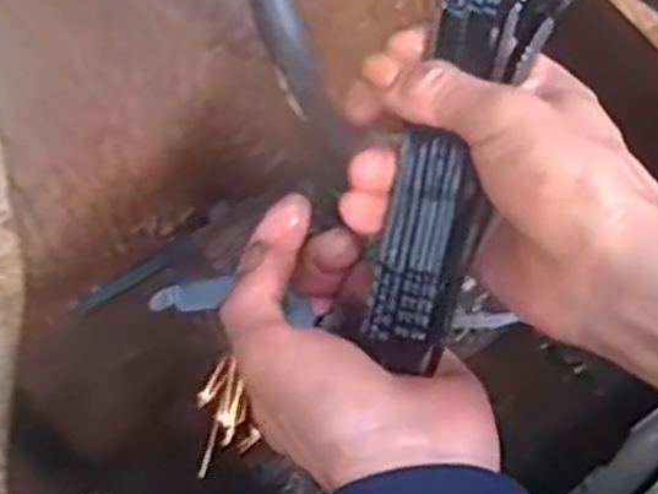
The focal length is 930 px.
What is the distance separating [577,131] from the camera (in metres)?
0.300

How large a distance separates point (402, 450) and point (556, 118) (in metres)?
0.122

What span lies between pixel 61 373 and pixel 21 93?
0.193m

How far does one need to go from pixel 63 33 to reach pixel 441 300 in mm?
221

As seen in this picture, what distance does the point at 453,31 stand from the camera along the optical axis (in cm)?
36.7

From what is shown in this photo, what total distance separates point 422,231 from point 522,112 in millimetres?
71

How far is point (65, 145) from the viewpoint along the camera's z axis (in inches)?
18.02

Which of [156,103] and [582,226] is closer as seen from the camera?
[582,226]

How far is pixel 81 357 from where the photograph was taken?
57.4 cm

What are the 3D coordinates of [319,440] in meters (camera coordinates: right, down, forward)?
(-0.002, 0.063, 0.313)

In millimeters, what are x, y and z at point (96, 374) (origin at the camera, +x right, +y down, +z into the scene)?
(-136, 75, 585)

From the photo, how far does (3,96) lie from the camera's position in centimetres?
43.4

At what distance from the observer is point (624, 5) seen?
0.638 meters

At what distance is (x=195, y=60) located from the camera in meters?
0.491

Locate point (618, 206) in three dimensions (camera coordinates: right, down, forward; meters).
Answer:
(0.092, -0.013, 0.286)

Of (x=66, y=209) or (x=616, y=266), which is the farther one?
(x=66, y=209)

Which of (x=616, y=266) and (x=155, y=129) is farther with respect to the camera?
(x=155, y=129)

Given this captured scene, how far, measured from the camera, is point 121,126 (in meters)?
0.475

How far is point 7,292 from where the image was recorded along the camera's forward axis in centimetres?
43.7

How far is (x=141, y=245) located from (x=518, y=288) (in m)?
0.291

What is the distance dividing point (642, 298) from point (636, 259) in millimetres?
13
